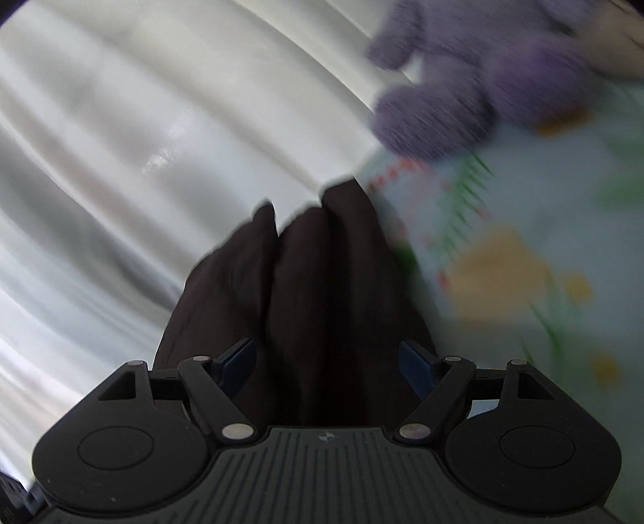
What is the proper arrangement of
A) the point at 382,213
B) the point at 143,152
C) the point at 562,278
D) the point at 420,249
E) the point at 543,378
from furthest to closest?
the point at 143,152 → the point at 382,213 → the point at 420,249 → the point at 562,278 → the point at 543,378

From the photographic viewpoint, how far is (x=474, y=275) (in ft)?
0.569

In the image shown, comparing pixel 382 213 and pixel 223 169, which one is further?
pixel 223 169

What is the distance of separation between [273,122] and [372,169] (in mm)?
196

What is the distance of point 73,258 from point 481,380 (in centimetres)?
69.5

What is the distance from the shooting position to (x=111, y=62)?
324 mm

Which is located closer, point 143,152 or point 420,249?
point 420,249

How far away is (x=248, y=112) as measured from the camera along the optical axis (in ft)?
1.434

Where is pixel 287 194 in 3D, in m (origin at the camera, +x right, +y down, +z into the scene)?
(-0.072, -0.139, 0.533)

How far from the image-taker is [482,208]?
0.194m

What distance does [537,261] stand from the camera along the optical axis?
5.38 inches

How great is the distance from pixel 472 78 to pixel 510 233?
192mm

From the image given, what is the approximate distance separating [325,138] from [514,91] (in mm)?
358

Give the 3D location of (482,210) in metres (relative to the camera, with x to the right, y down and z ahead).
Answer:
(0.114, -0.044, 0.193)

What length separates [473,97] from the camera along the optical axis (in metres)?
0.224

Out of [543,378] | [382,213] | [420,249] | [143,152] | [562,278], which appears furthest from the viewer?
[143,152]

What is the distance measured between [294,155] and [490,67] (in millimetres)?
368

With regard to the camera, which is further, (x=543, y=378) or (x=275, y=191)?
(x=275, y=191)

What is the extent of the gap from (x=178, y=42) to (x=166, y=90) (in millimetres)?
90

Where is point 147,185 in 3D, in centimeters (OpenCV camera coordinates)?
(-33.0, -15.7, 46.2)

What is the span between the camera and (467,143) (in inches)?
9.36

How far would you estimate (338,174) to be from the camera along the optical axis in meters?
0.526

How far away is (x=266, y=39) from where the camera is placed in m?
0.371
